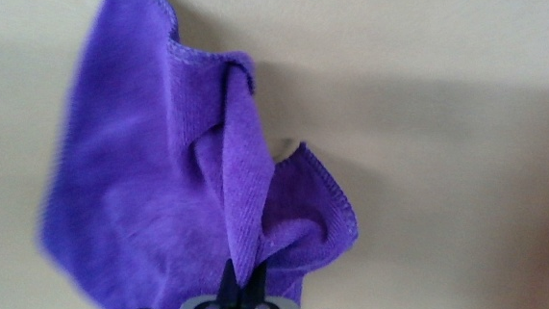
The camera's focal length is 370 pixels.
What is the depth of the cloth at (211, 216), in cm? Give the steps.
True span ≈ 16.7 cm
Endpoints: (73, 85), (298, 299)
Span in the image = √((298 − 73)² + (299 − 85)²) = 311 px
Distance from the camera = focal length × true span / span in the image = 370 × 16.7 / 311 = 19.9 cm
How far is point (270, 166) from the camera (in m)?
0.164
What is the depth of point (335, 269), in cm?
25.0
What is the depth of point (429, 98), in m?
0.213
